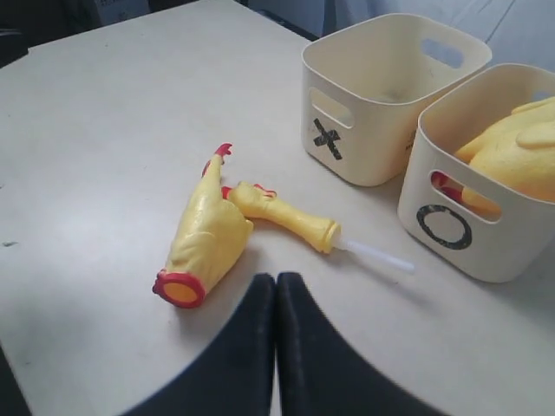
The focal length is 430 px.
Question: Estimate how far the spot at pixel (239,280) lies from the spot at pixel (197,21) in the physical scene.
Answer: About 70.6 centimetres.

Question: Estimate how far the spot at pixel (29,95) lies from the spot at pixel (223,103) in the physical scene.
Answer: About 33.1 centimetres.

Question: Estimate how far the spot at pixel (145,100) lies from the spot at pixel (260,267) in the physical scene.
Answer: About 40.4 centimetres.

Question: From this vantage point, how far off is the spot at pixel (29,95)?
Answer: Roughly 74.0 centimetres.

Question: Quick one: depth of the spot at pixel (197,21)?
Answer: The spot at pixel (197,21) sits about 97.6 centimetres away.

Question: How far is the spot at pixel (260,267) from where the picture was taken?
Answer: I'd estimate 49.6 centimetres.

